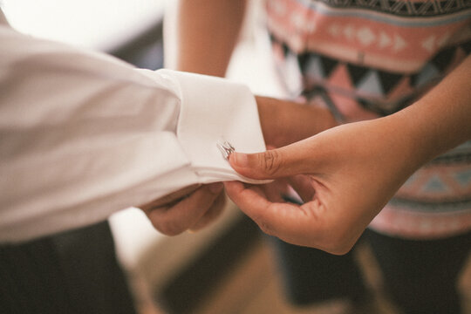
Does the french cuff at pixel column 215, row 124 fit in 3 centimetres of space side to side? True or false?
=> false
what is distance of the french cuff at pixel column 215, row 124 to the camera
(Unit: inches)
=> 12.6 inches
